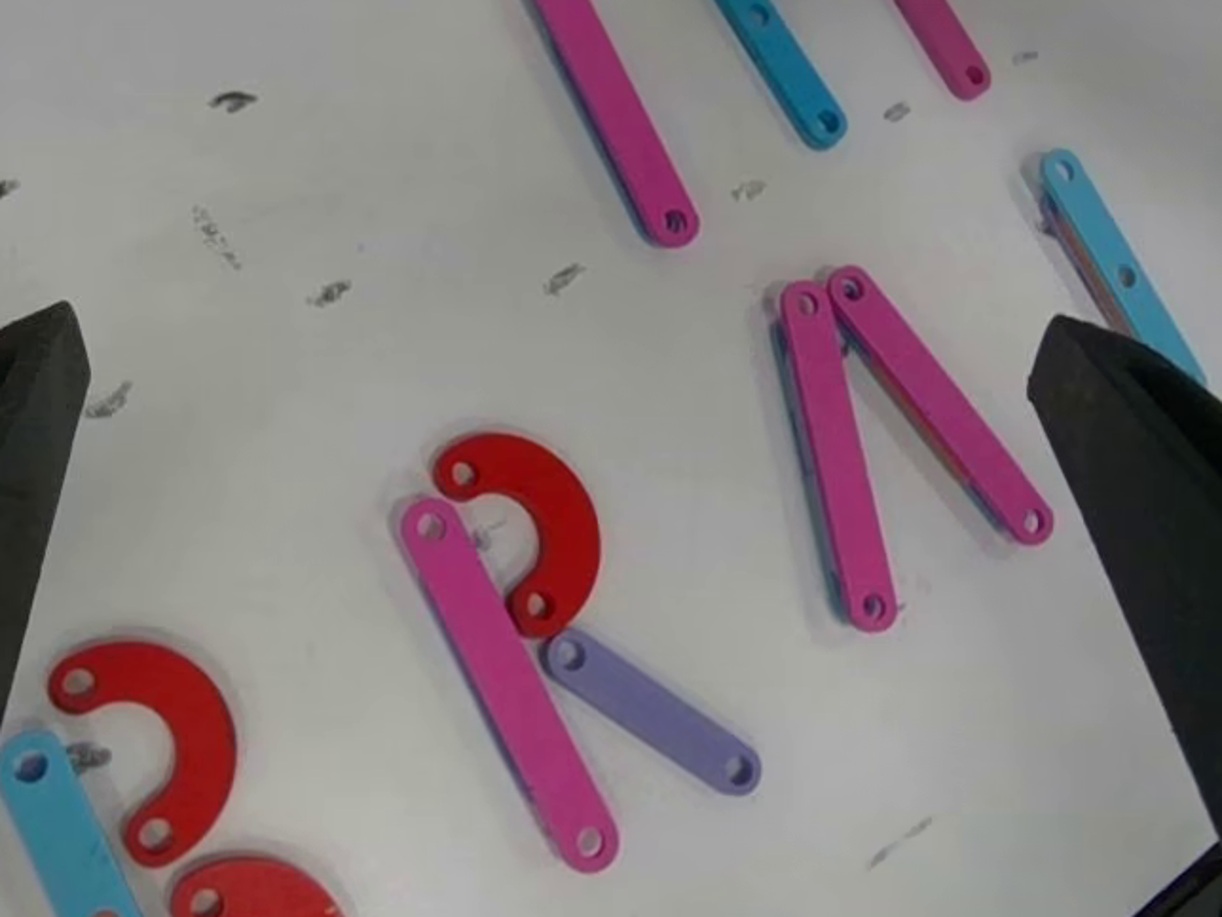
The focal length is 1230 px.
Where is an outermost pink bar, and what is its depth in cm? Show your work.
Position in the image: (439, 547)
Edge pixels: (415, 502), (600, 868)
Size in pixels = √((600 - 415)² + (868 - 502)²) = 410 px
Physical size ≈ 13.2 cm
Depth = focal length · physical size / size in pixels = 1230 · 13.2 / 410 = 39.6 cm
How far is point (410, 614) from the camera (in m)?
0.402
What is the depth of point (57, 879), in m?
0.344
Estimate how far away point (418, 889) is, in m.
0.383
